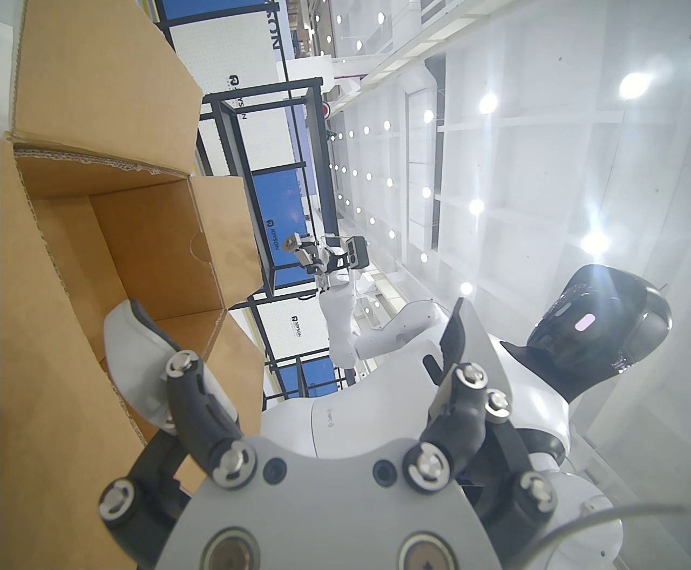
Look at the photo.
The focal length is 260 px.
Depth-wise, the box wall at 134,242 or the spot at 388,243: which comes first?
The box wall at 134,242.

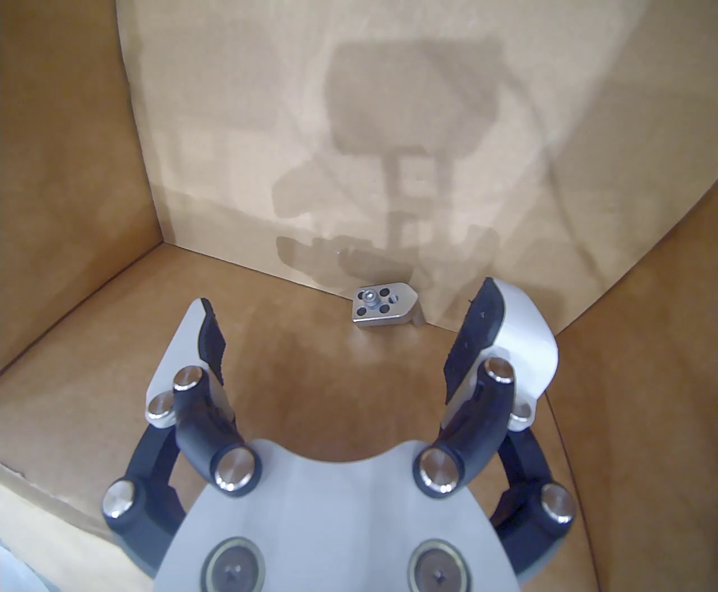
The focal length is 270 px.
Depth-wise, the spot at 518,348 or the spot at 203,286: which comes first?
The spot at 518,348.

